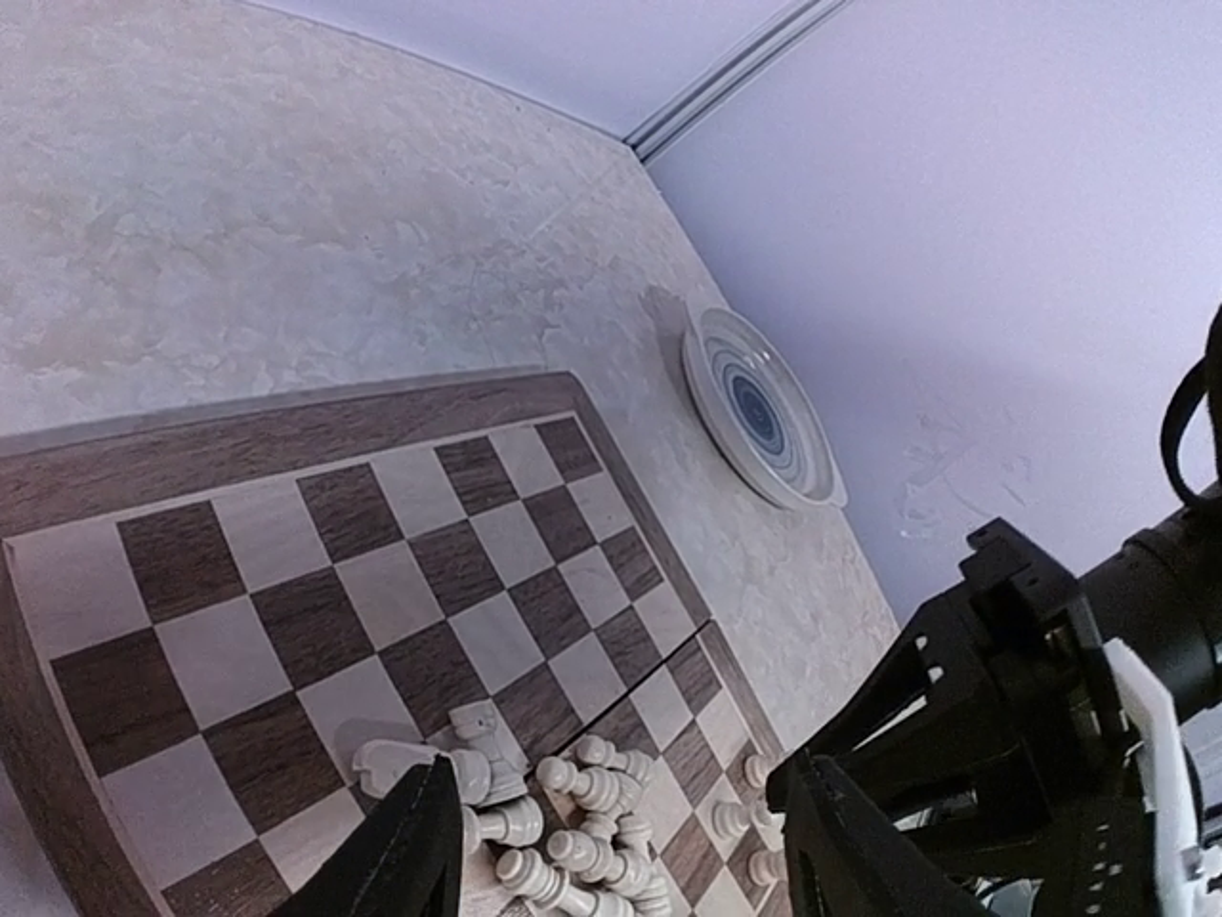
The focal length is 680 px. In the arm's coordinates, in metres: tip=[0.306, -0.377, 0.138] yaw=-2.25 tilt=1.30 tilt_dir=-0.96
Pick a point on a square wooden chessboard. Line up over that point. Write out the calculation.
Square wooden chessboard: at (256, 597)
Spot straight below the gripper: (341, 843)
Gap right in the image ≈ -0.039 m
Gap up in the image ≈ 0.060 m
Image right, in the arm's axes = (cos(yaw), sin(yaw)) = (cos(-2.25), sin(-2.25)) = (-0.628, -0.778)
Image up, in the arm's axes = (-sin(yaw), cos(yaw)) = (0.778, -0.628)
Move = gap right × image right + gap up × image up = -0.039 × (-0.628, -0.778) + 0.060 × (0.778, -0.628) = (0.071, -0.007) m
New position = tip + move = (0.306, -0.377) + (0.071, -0.007) = (0.377, -0.384) m
Length of the move = √(0.071² + (-0.007)²) = 0.071 m
Lined up before moving (within 0.02 m)? 0.071 ≥ 0.02, so no
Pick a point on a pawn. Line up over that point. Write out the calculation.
Pawn: at (592, 749)
Spot straight below the gripper: (341, 843)
Gap right in the image ≈ 0.082 m
Gap up in the image ≈ 0.046 m
Image right, in the arm's axes = (cos(yaw), sin(yaw)) = (cos(-2.25), sin(-2.25)) = (-0.628, -0.778)
Image up, in the arm's axes = (-sin(yaw), cos(yaw)) = (0.778, -0.628)
Move = gap right × image right + gap up × image up = 0.082 × (-0.628, -0.778) + 0.046 × (0.778, -0.628) = (-0.016, -0.093) m
New position = tip + move = (0.306, -0.377) + (-0.016, -0.093) = (0.290, -0.470) m
Length of the move = √((-0.016)² + (-0.093)²) = 0.094 m
Lined up before moving (within 0.02 m)? 0.094 ≥ 0.02, so no
